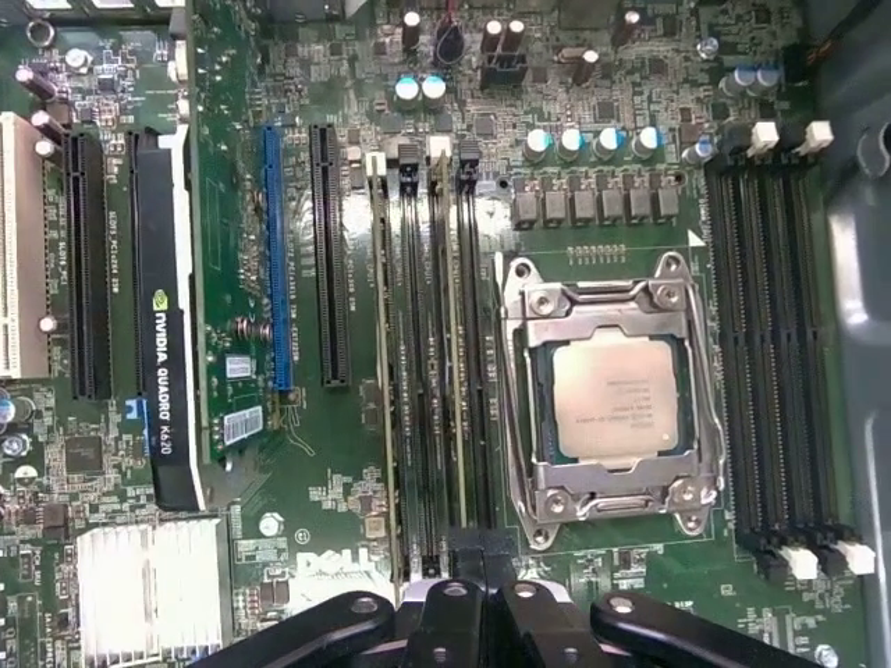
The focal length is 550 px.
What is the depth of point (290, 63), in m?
0.197
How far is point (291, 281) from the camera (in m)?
0.192
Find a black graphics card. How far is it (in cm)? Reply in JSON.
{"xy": [166, 319], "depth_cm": 12.2}
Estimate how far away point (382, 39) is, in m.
0.200
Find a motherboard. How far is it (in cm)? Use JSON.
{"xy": [348, 461], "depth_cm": 19.1}
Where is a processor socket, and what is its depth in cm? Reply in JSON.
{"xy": [611, 397], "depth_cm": 19.1}
